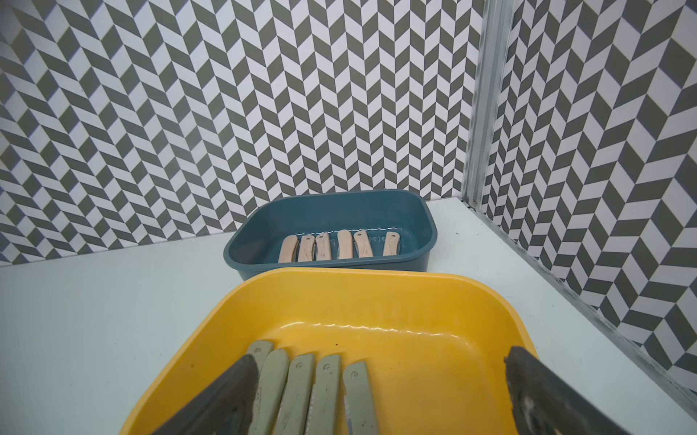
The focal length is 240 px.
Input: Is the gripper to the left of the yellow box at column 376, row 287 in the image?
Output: Yes.
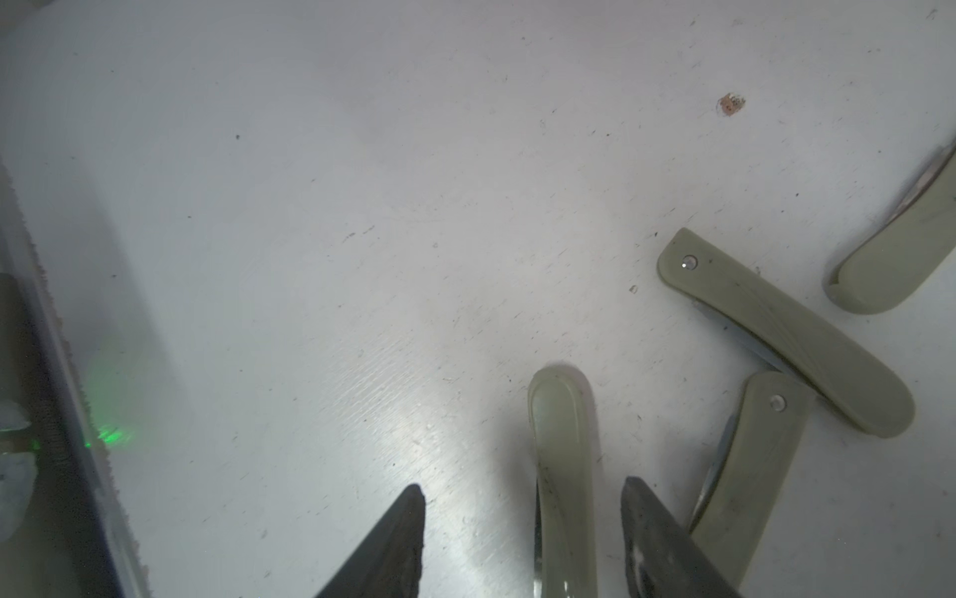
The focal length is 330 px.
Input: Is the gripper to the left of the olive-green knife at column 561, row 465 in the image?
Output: Yes.
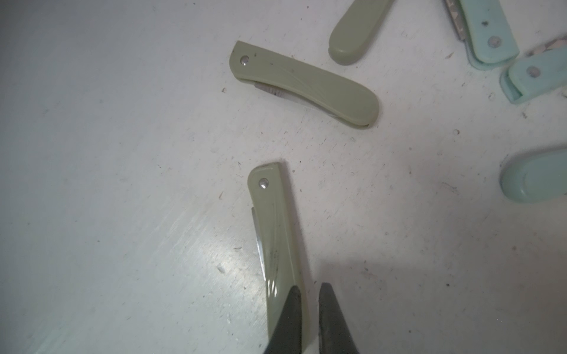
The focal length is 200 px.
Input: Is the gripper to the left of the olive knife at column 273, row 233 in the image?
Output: No.
